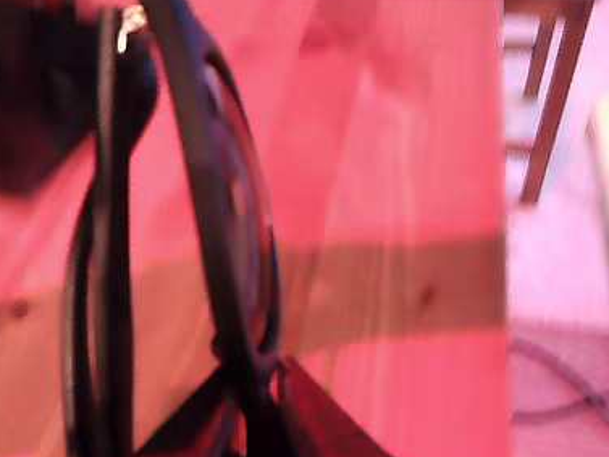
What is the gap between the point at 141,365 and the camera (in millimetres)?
314

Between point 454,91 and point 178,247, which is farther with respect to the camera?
point 454,91

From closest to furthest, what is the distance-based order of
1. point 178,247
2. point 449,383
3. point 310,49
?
point 449,383, point 178,247, point 310,49

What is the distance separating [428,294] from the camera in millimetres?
345

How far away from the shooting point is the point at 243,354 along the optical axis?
0.11 metres

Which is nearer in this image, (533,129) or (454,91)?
(454,91)

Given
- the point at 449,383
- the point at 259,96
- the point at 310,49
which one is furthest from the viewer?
the point at 310,49

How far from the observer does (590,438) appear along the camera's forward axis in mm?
1193

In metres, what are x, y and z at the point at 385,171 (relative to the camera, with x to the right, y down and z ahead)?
(0.044, -0.031, 0.409)

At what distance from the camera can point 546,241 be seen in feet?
4.91

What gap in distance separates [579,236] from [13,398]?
1.38m

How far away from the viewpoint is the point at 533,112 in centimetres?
162.1

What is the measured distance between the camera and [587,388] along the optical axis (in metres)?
1.26

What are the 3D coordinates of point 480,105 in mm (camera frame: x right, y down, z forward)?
(105, -74, 454)

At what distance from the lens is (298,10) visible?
1.794ft

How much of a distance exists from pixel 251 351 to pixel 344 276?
0.798ft

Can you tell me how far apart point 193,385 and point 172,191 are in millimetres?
130

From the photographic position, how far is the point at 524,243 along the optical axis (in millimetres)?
1490

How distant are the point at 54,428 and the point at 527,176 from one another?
4.472 ft

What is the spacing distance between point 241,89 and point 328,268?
0.17 metres

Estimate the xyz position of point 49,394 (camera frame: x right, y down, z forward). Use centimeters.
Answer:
(-10.8, 7.1, 30.3)

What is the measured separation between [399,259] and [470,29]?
230 mm

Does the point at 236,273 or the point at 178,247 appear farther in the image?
the point at 178,247
